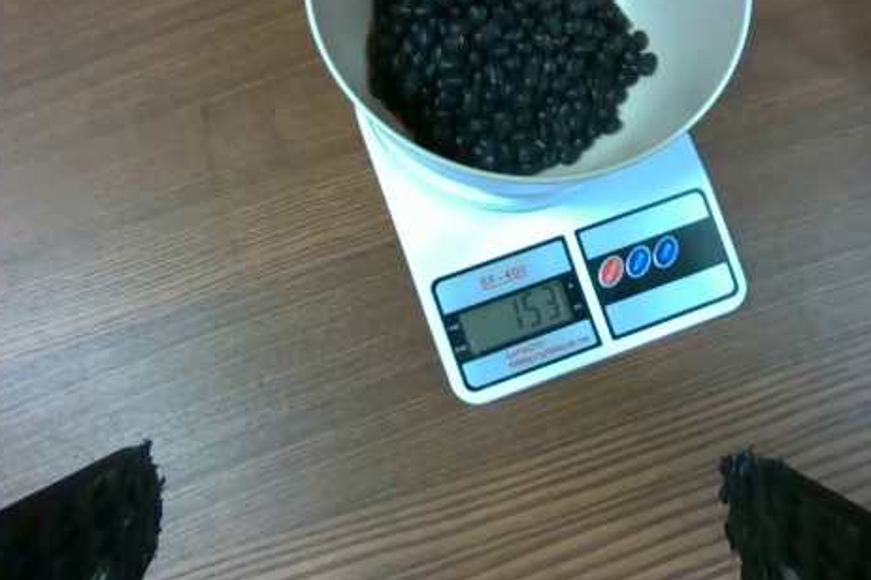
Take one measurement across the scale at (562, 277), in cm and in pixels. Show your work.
Real size ~ 15.1 cm
Opposite edges: (409, 263), (702, 163)
Size in pixels = sqrt((702 - 409)**2 + (263 - 163)**2) = 310 px
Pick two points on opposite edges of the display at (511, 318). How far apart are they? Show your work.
Real size ~ 5.0 cm
Opposite edges: (467, 336), (565, 298)
Size in pixels = sqrt((565 - 467)**2 + (336 - 298)**2) = 105 px
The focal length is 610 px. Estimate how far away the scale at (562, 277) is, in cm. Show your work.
Depth = focal length * real size / size in pixels = 610 * 15.1 / 310 = 29.7 cm
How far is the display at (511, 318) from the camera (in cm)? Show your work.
Depth = focal length * real size / size in pixels = 610 * 5.0 / 105 = 29.0 cm
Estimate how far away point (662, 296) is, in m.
0.294
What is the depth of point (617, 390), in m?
0.303
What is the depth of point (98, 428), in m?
0.293
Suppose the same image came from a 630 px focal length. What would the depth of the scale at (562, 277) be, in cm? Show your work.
Depth = focal length * real size / size in pixels = 630 * 15.1 / 310 = 30.7 cm
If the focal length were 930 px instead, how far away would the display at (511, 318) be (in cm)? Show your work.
Depth = focal length * real size / size in pixels = 930 * 5.0 / 105 = 44.3 cm
